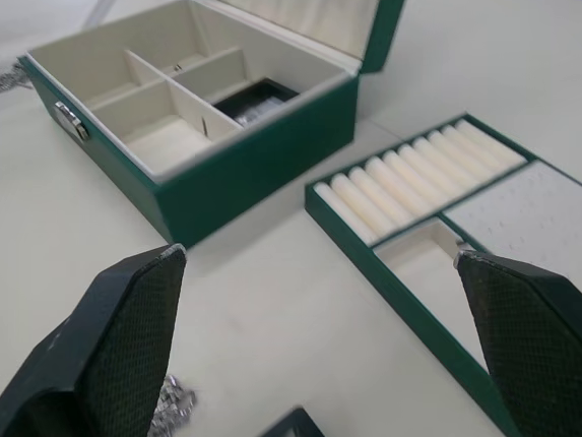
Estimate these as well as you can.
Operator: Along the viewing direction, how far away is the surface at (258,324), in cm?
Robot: approx. 22.3 centimeters
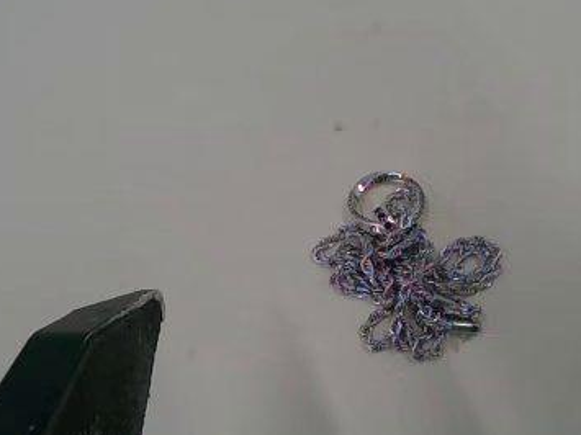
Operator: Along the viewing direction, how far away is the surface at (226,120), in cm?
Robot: approx. 19.7 centimeters
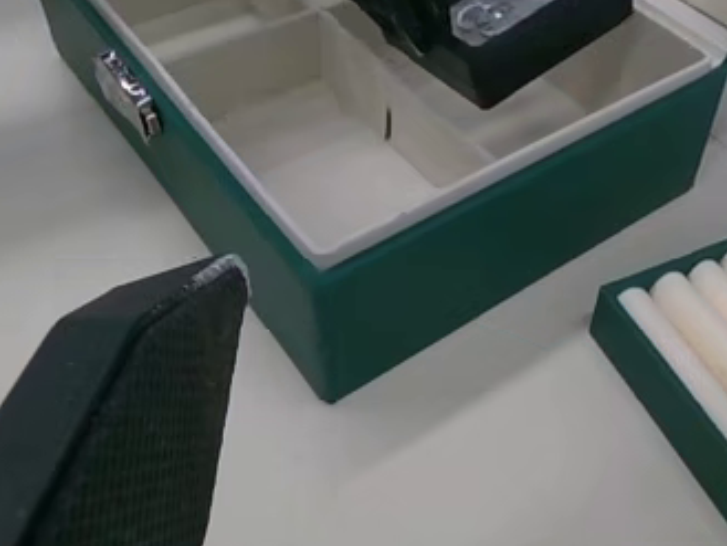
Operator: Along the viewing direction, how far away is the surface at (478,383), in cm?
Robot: approx. 27.5 centimeters
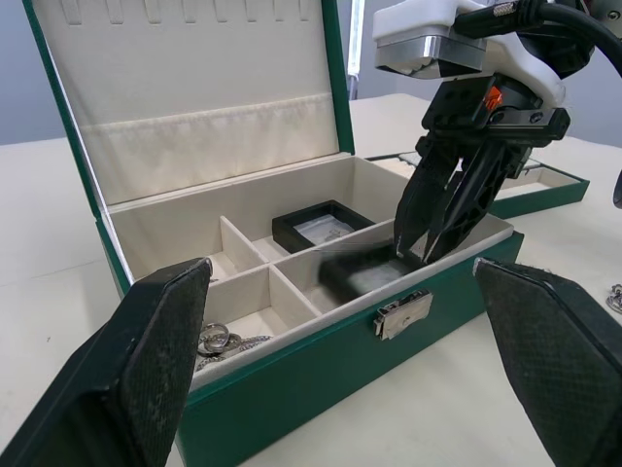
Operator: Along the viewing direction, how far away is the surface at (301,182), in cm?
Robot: approx. 32.4 centimeters
